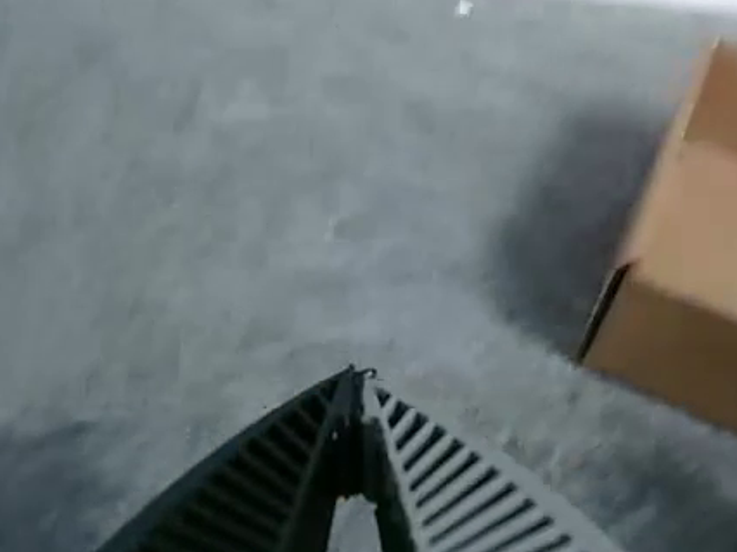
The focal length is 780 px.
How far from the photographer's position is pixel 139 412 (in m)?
0.237

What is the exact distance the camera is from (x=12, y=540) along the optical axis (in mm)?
208

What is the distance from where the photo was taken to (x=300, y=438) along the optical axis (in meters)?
0.113

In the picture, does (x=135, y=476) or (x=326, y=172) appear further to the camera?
(x=326, y=172)

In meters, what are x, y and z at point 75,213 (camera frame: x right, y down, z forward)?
(-0.108, -0.023, 0.294)

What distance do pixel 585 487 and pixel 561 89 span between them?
22.0 cm

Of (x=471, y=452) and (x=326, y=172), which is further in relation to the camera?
(x=326, y=172)

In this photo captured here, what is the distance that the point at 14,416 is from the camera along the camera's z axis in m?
0.233

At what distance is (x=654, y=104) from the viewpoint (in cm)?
37.9

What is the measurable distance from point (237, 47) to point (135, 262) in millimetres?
149

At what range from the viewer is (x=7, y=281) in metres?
0.269

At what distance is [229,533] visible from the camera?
9.1 cm

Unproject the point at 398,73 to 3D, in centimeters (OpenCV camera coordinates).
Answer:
(1.5, -9.9, 37.9)

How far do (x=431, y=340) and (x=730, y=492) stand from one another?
0.103 meters

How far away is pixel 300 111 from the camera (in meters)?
0.351

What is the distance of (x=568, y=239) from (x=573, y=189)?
3.3 cm

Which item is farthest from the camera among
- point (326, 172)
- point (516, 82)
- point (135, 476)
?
point (516, 82)

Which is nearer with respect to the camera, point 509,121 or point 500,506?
point 500,506

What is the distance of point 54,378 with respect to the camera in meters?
0.243

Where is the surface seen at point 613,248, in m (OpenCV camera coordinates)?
(0.097, -0.011, 0.304)

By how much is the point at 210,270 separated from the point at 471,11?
9.37 inches

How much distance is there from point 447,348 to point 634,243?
0.071 metres

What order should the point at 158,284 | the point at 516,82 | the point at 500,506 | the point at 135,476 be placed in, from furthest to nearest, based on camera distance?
the point at 516,82, the point at 158,284, the point at 135,476, the point at 500,506
